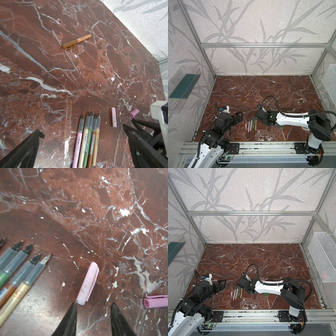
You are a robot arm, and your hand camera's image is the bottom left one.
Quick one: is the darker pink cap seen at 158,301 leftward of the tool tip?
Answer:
no
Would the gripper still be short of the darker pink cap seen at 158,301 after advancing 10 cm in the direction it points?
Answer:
no
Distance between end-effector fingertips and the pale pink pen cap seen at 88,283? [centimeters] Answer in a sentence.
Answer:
The pale pink pen cap seen at 88,283 is located 4.5 cm from the end effector's fingertips.
